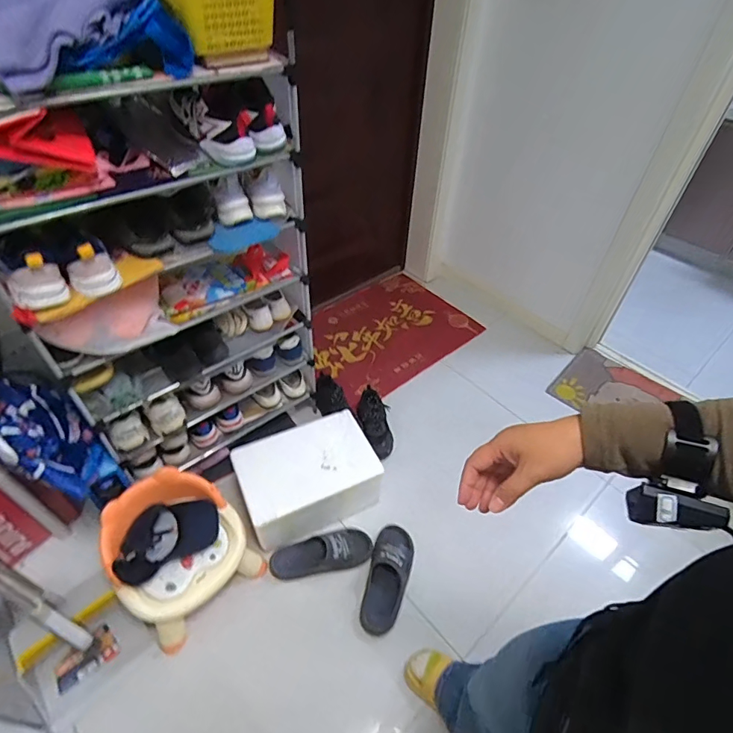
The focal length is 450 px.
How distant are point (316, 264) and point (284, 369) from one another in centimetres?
110.0

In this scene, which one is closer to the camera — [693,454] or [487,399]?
[693,454]

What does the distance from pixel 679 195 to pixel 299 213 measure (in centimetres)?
159.2

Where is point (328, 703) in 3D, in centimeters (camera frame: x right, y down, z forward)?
(-9.4, 84.1, 111.6)

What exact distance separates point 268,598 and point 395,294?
1422mm

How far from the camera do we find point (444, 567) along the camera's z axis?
51.77 inches

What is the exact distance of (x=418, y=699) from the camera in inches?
43.55

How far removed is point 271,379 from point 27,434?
25.86 inches

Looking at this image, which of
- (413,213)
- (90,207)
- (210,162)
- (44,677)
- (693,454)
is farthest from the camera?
(413,213)

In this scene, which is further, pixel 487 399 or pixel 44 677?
pixel 487 399

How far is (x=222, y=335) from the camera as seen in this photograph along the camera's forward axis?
129.0 centimetres

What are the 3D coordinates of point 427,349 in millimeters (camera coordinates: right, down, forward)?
(277, -76, 2037)

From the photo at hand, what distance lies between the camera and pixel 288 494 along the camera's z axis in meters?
1.303

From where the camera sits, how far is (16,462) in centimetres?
92.3

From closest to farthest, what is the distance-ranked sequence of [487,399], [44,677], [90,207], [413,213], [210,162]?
[90,207] < [210,162] < [44,677] < [487,399] < [413,213]

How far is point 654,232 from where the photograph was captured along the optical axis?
200.3 centimetres

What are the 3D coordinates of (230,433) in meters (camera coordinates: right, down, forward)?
(-0.461, 0.226, 1.512)

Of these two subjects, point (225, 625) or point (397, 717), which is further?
point (225, 625)

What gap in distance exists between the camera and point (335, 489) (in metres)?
1.312

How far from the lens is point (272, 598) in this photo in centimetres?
125.4

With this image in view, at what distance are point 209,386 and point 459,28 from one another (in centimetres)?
180.4

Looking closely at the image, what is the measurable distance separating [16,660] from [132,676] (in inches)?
10.40

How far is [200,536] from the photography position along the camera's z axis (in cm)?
122.9
